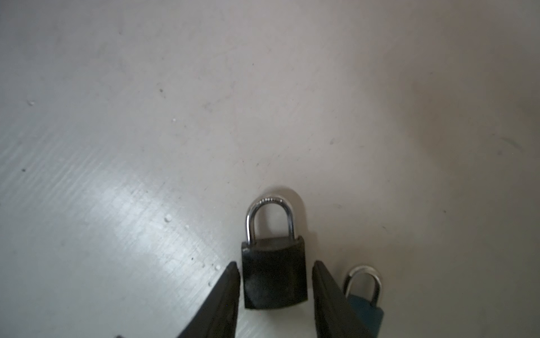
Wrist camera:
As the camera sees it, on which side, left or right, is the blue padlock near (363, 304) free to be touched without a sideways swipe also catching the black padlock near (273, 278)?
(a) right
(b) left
(a)
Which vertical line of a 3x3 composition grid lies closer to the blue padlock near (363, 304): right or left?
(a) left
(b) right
(b)
